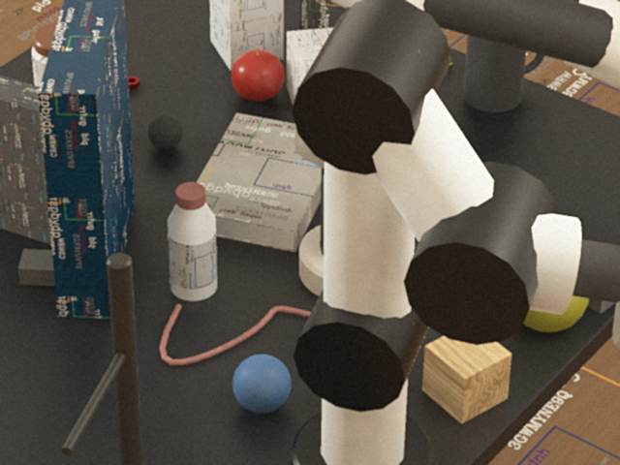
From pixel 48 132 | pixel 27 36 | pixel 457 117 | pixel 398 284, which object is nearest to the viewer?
pixel 398 284

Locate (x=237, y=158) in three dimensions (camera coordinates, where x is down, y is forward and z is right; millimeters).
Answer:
(-82, 2259, -80)

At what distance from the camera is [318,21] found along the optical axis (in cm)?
241.3

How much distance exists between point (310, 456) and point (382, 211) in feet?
1.03

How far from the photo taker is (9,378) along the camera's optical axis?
79.32 inches

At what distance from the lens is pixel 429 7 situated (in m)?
1.95

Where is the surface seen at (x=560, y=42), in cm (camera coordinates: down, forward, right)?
(-18.9, 201.4, 24.8)

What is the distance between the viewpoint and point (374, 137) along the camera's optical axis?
5.248 ft

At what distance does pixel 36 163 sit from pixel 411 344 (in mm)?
543

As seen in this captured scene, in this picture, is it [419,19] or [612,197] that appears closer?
[419,19]

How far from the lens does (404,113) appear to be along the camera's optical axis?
157.7 cm

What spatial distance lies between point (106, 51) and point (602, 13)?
0.50 meters

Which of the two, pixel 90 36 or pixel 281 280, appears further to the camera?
pixel 281 280

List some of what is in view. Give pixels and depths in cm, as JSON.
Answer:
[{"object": "box", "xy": [87, 151], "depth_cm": 195.4}]

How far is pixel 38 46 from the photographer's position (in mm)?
2216

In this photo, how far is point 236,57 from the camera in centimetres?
243.5

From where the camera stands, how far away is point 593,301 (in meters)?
2.10

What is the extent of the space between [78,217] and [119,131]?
5.01 inches
